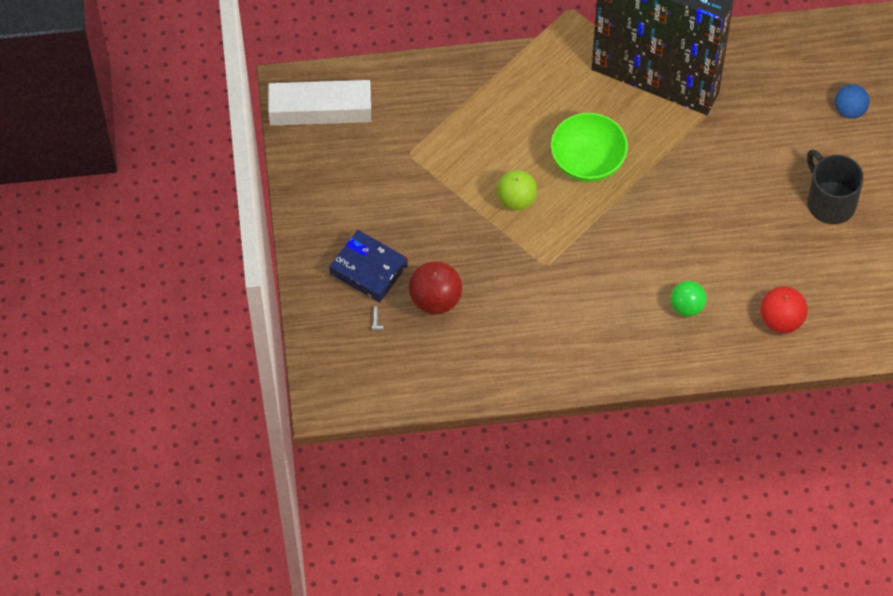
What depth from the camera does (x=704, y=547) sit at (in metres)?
5.05

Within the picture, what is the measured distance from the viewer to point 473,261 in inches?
167.95

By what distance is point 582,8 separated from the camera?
5.63 metres

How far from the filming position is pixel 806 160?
4.31 meters

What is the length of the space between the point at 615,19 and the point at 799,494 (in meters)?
1.23

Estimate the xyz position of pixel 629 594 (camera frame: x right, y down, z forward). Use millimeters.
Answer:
(343, 556, 5006)

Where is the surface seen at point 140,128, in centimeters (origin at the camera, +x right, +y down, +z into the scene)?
(-62.9, -35.0, 549.6)

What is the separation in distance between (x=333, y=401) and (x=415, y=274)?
0.780 feet

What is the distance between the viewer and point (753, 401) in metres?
5.19

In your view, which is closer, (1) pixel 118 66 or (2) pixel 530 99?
(2) pixel 530 99

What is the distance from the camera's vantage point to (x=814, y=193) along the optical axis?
13.953ft

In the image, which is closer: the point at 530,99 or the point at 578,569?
the point at 530,99

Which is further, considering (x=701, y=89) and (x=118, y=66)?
(x=118, y=66)

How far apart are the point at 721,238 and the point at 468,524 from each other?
1031 millimetres

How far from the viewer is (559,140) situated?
4341 mm

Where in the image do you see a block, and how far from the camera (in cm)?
(319, 102), 435.8 cm

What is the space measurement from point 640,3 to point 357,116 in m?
0.51

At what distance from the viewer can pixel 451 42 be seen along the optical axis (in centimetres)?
559.1
